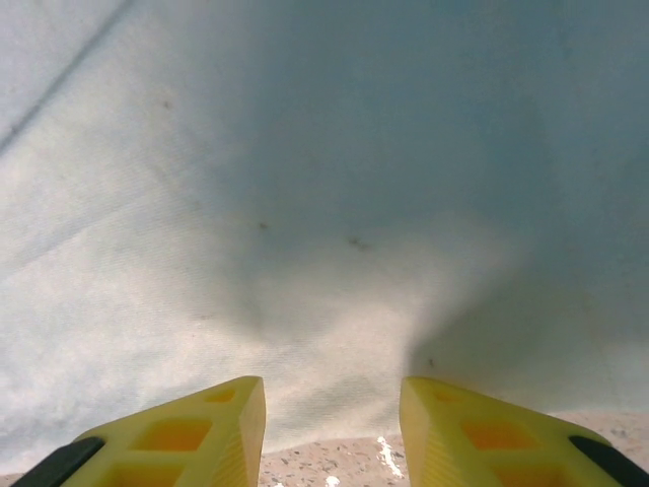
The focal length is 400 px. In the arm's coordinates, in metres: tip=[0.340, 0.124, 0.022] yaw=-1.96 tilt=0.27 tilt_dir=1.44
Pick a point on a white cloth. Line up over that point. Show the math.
White cloth: at (332, 200)
Going straight down, the gripper lands at: (342, 360)
Offset right in the picture ≈ -0.002 m
Offset up in the picture ≈ 0.045 m
Picture right, in the arm's axes = (cos(yaw), sin(yaw)) = (cos(-1.96), sin(-1.96)) = (-0.379, -0.925)
Picture up, in the arm's axes = (-sin(yaw), cos(yaw)) = (0.925, -0.379)
Move = offset right * picture right + offset up * picture up = -0.002 * (-0.379, -0.925) + 0.045 * (0.925, -0.379) = (0.042, -0.015) m
New position = tip + move = (0.340, 0.124) + (0.042, -0.015) = (0.382, 0.109) m
Distance to move = sqrt(0.042^2 + (-0.015)^2) = 0.045 m
Lined up to begin with (within 0.02 m)? 0.045 >= 0.02, so no
